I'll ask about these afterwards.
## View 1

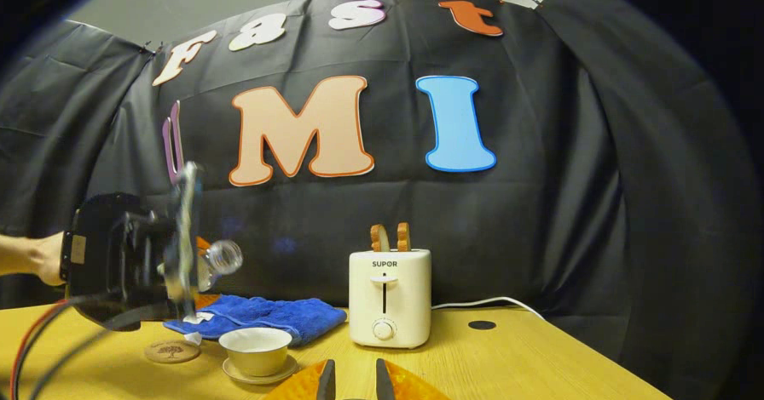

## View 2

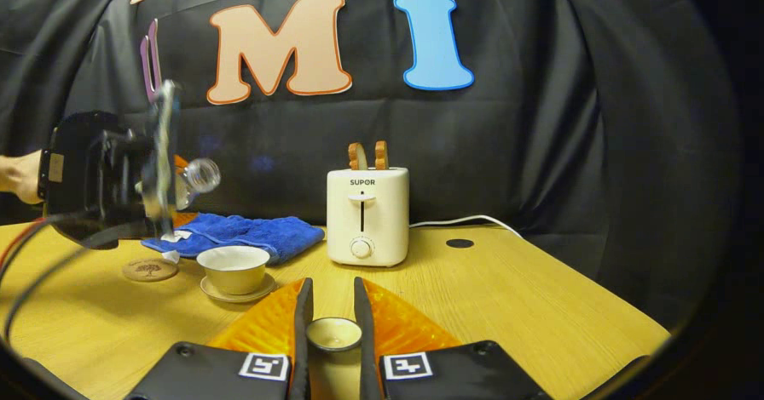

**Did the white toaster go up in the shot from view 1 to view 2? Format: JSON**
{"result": "yes"}

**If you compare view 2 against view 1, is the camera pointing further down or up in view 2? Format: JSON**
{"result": "down"}

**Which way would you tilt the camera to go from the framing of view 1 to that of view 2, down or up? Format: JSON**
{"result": "down"}

